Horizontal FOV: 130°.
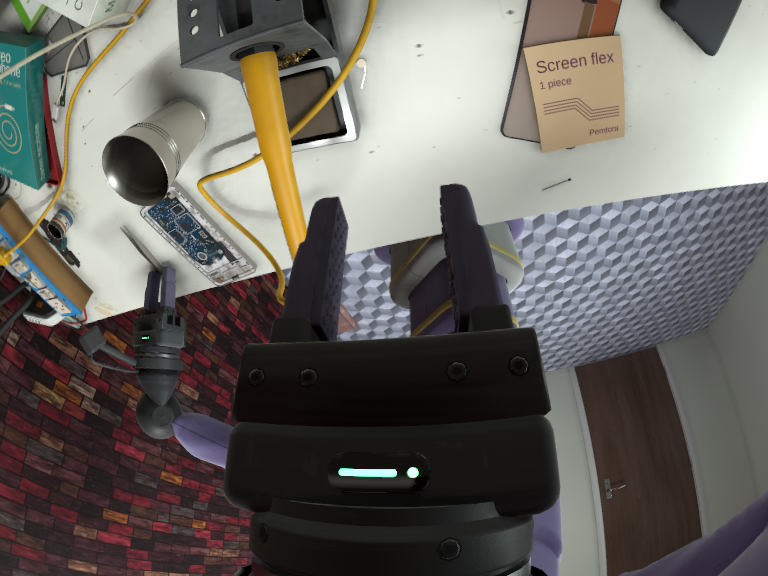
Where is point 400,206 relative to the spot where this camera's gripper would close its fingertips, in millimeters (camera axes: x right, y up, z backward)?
(13, 47, -192)

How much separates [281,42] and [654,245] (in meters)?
1.841

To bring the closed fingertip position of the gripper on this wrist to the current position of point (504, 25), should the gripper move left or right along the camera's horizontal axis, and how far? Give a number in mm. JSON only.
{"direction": "right", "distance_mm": 84}

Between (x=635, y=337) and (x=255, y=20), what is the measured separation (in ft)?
9.030

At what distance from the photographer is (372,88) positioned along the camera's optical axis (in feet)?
0.749

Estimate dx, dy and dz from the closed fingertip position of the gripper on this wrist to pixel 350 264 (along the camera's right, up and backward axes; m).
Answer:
(-0.152, 0.073, -1.366)

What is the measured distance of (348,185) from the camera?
0.301 meters

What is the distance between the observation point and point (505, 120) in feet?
0.789

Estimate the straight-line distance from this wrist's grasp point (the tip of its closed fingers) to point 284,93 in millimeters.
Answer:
162

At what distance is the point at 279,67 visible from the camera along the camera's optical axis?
0.192m

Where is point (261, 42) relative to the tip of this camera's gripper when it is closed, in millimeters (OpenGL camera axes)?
(-68, 100, -12)

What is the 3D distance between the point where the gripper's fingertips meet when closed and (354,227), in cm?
21.9

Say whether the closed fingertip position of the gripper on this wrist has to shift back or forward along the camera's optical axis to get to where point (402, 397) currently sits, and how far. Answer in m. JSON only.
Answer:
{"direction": "back", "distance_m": 0.062}

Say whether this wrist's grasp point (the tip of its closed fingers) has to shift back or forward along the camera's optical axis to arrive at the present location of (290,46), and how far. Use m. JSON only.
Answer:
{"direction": "forward", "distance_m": 0.033}

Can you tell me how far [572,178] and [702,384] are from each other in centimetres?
291.9

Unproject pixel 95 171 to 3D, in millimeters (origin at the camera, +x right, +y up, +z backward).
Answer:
(-325, 131, -265)

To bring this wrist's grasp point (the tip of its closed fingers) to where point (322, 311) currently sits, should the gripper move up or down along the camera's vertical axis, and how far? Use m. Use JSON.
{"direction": "down", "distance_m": 0.038}

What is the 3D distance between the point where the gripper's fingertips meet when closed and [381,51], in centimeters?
16.1

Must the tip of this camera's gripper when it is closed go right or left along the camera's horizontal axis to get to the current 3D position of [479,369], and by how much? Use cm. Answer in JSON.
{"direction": "right", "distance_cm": 1.6}

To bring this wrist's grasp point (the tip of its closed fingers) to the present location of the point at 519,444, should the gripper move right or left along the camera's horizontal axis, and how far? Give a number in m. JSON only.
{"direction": "right", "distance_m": 0.022}
